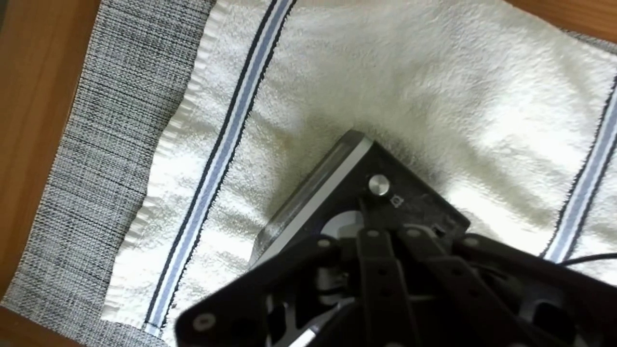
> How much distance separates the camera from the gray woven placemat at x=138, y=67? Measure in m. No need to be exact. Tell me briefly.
Approximately 0.26 m.
